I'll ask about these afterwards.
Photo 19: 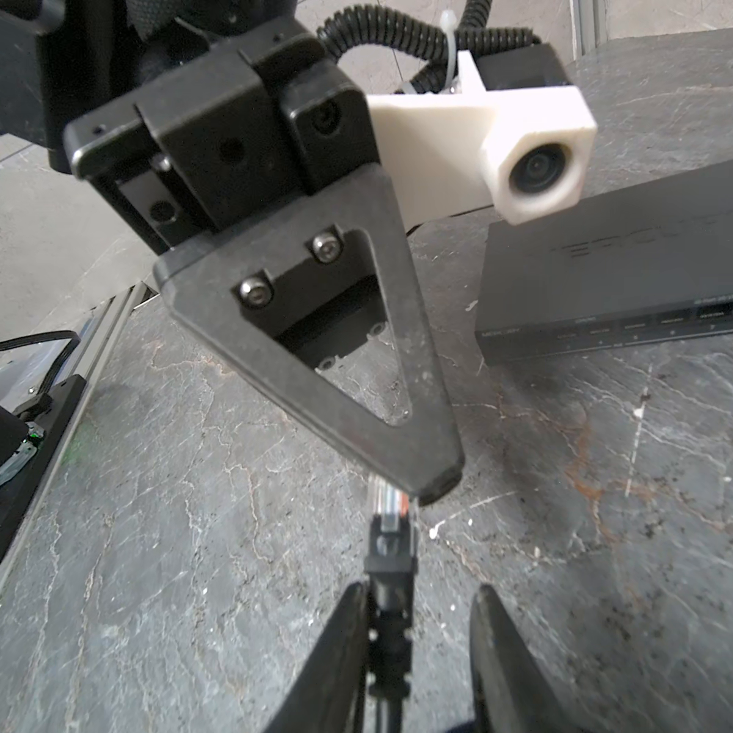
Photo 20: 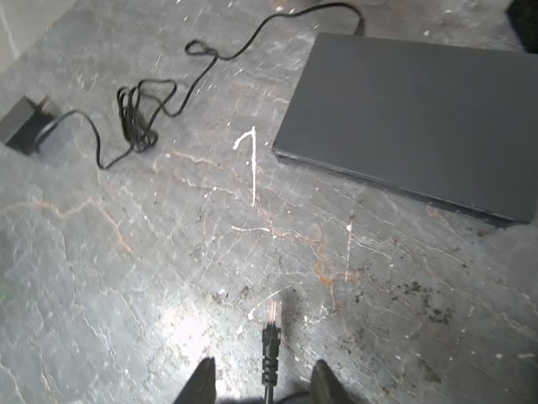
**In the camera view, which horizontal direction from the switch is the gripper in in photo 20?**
left

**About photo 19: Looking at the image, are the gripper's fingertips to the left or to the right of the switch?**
left

